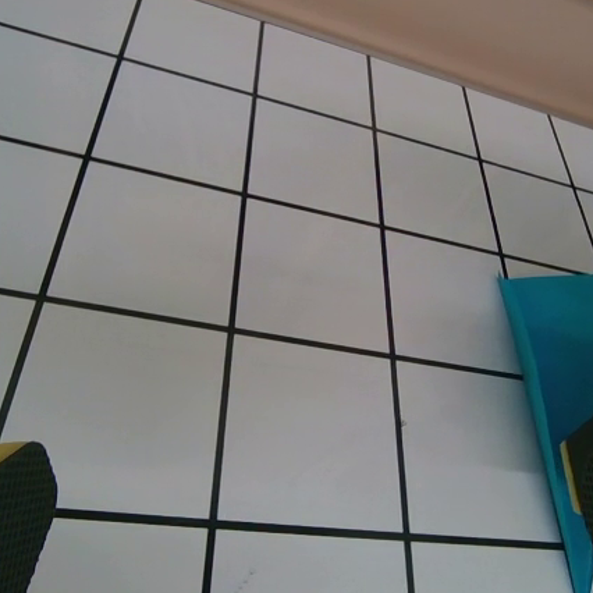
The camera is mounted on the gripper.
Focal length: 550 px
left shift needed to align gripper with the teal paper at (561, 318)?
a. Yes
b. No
b
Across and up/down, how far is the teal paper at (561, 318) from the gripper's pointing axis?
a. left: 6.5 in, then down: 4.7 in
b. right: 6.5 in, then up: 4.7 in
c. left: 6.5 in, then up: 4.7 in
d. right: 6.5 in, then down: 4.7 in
d
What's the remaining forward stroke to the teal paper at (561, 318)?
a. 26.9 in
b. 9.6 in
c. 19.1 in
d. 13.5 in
b
